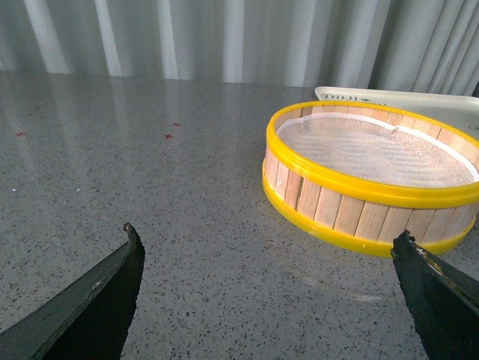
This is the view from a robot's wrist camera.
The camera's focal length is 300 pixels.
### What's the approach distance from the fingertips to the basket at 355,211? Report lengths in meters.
0.116 m

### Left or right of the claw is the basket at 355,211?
right

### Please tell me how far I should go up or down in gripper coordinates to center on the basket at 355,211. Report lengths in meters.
0.067 m down

